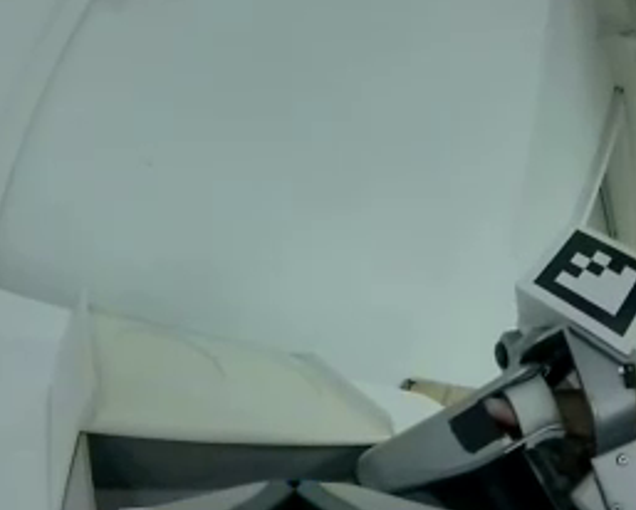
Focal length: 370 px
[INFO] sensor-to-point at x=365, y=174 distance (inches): 29.4
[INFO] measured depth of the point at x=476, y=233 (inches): 42.2
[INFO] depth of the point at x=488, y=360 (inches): 57.2
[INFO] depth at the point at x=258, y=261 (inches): 25.9
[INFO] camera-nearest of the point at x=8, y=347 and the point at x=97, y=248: point at x=8, y=347
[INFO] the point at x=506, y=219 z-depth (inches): 45.8
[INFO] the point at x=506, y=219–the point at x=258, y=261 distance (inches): 35.0
